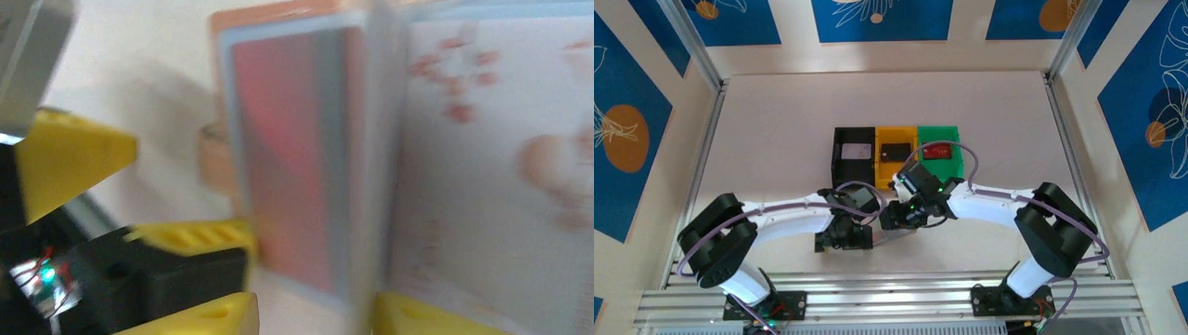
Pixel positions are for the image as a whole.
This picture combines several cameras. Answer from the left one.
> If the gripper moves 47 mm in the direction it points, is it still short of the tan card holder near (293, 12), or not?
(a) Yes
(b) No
a
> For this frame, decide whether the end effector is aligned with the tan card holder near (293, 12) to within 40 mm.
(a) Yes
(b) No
b
